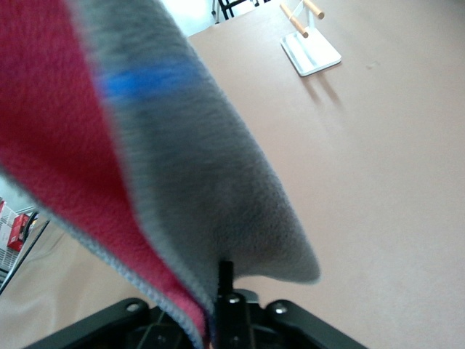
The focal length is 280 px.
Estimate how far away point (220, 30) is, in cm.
109.5
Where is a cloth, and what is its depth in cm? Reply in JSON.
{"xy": [141, 158], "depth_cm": 9.9}
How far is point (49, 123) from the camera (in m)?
0.088
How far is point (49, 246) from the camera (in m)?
0.630
